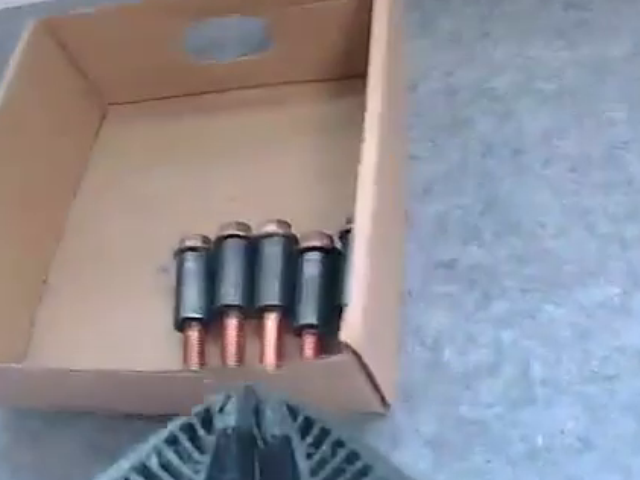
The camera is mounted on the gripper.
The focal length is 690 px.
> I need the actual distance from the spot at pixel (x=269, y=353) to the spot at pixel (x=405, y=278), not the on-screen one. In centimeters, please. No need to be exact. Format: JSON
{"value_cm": 6}
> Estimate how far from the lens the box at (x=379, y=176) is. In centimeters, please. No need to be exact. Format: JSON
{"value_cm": 25}
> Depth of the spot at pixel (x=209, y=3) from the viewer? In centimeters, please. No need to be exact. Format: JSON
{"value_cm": 33}
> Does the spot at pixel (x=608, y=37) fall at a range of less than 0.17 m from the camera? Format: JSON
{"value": false}
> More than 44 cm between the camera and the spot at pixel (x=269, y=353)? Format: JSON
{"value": false}
